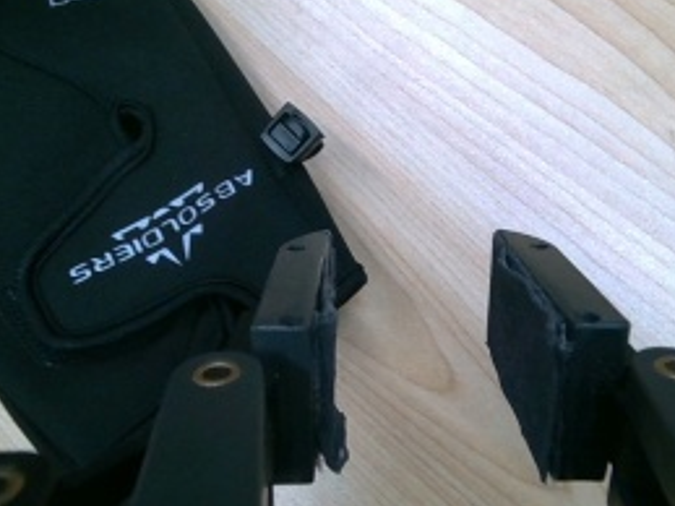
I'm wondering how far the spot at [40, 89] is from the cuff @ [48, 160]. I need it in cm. 2.3 centimeters
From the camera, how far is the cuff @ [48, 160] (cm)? 15.8 centimeters
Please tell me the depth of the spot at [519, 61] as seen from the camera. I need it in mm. 179 millimeters
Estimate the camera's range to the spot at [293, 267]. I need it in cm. 9.1 centimeters
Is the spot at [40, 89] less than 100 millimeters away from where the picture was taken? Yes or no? no
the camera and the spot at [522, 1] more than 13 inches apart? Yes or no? no
